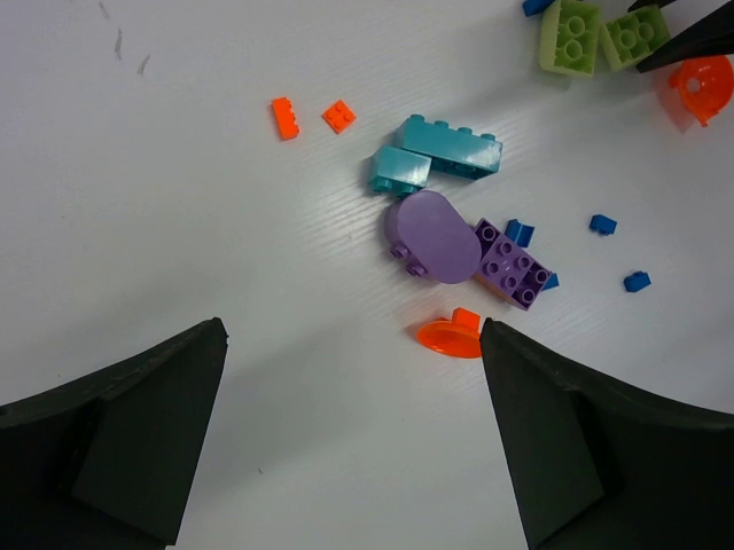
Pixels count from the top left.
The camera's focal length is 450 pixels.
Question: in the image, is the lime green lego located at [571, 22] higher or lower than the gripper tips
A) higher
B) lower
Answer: A

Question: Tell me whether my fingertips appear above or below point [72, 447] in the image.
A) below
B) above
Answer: B

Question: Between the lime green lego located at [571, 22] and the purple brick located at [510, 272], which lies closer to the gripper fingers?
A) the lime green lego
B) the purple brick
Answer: B

